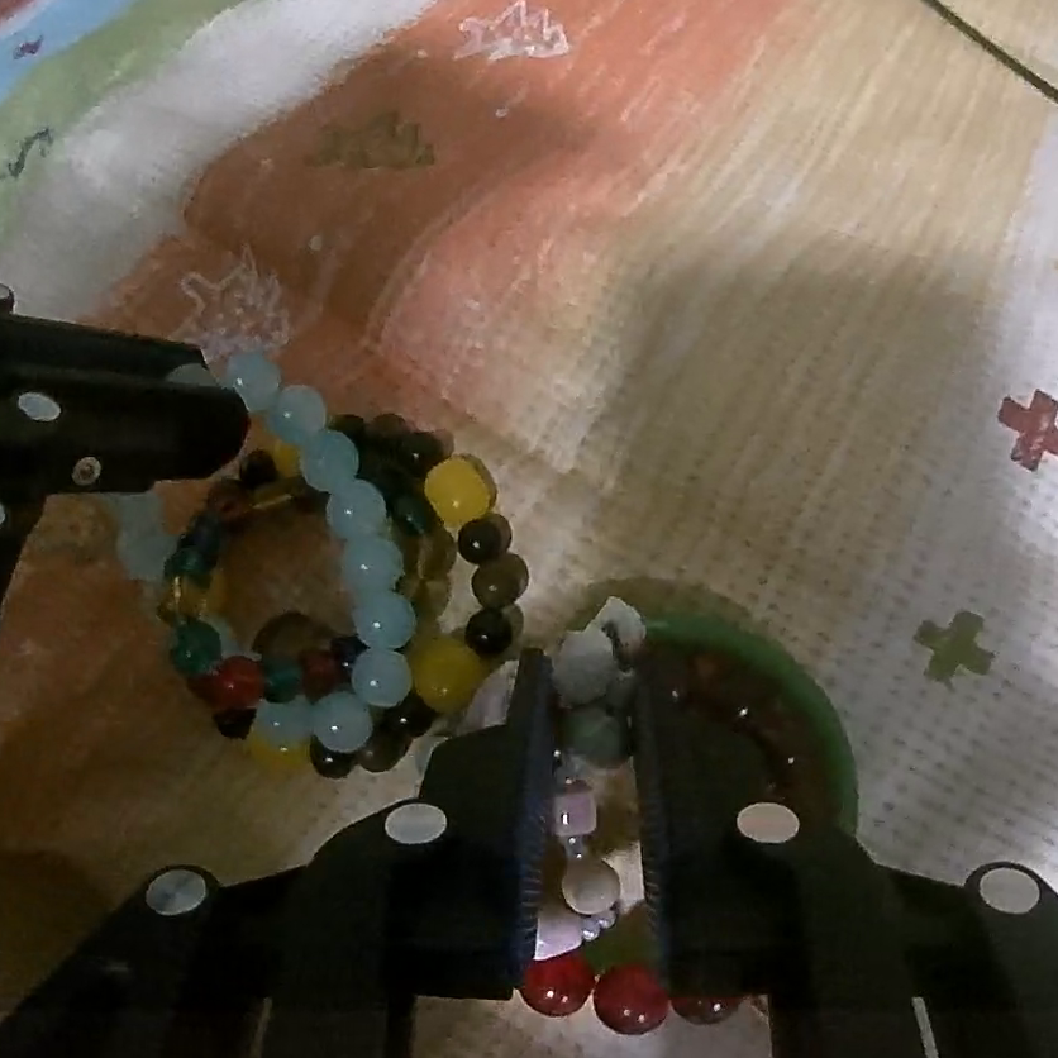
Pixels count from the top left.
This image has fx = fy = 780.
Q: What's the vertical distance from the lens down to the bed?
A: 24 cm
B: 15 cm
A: B
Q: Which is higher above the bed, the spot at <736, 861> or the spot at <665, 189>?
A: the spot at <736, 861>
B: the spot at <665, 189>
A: A
